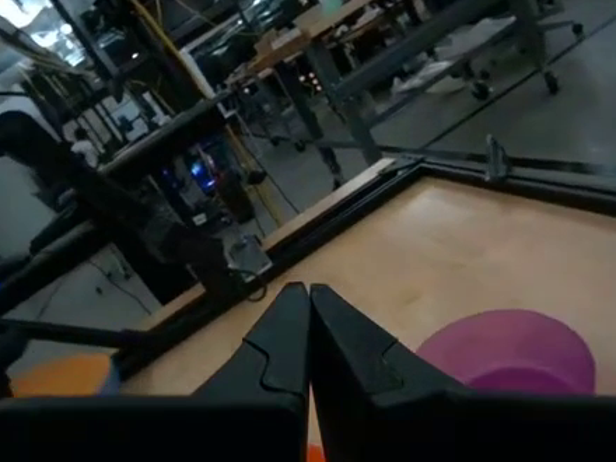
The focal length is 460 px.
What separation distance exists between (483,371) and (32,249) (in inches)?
34.05

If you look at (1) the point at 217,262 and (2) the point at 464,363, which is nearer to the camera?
(2) the point at 464,363

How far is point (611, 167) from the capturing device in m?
1.954

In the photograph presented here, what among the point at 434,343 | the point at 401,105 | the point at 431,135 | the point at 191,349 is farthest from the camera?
the point at 431,135

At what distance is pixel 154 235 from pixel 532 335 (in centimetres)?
48.0

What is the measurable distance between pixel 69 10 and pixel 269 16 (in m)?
3.452

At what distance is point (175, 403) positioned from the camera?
36mm

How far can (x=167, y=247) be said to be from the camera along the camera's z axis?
2.103ft

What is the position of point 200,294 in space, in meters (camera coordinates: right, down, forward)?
(-0.177, 0.104, 0.740)

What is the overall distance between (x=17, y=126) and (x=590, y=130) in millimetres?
2428

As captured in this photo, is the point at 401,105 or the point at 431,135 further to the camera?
the point at 431,135

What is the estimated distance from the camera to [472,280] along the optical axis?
0.486 m

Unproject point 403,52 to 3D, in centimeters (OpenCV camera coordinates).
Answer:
(49.2, -93.1, 245.0)

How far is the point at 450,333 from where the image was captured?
1.197ft

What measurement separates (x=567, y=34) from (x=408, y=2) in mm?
1185

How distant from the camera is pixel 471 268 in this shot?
0.505 metres

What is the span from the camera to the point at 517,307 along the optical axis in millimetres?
429

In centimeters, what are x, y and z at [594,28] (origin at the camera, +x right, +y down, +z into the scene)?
(192.5, -137.4, 331.7)

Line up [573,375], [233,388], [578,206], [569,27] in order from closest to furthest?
1. [233,388]
2. [573,375]
3. [578,206]
4. [569,27]

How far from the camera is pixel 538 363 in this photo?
0.349 m

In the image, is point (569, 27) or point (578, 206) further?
point (569, 27)

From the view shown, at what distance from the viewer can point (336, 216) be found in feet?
2.443

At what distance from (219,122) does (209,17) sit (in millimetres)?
3392
